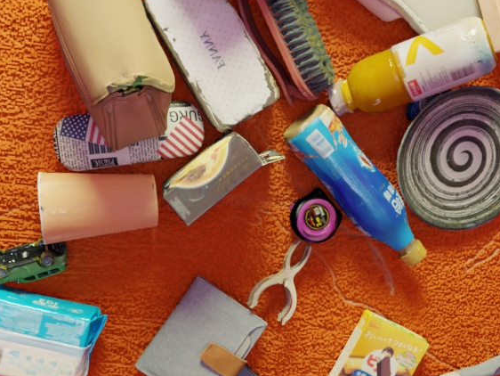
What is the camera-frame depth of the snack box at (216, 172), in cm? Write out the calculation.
Edges: (178, 216), (272, 150)
Real size parallel to the image plane ≈ 12.5 cm
Size in the image = sqrt((272 - 178)^2 + (216 - 150)^2) = 115 px
Focal length ≈ 820 px
Distance from the camera = focal length * real size / size in the image = 820 * 12.5 / 115 = 89.1 cm
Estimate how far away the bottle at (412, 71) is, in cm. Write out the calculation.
Edges: (329, 102), (490, 42)
Real size parallel to the image plane ≈ 19.3 cm
Size in the image = sqrt((490 - 329)^2 + (102 - 42)^2) = 172 px
Distance from the camera = focal length * real size / size in the image = 820 * 19.3 / 172 = 92.0 cm
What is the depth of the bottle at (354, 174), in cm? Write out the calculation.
Edges: (301, 117), (418, 263)
Real size parallel to the image plane ≈ 21.7 cm
Size in the image = sqrt((418 - 301)^2 + (263 - 117)^2) = 187 px
Distance from the camera = focal length * real size / size in the image = 820 * 21.7 / 187 = 95.2 cm
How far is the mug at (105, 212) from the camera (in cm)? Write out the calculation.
Edges: (38, 208), (158, 199)
Real size parallel to the image plane ≈ 13.1 cm
Size in the image = sqrt((158 - 38)^2 + (208 - 199)^2) = 120 px
Distance from the camera = focal length * real size / size in the image = 820 * 13.1 / 120 = 89.5 cm
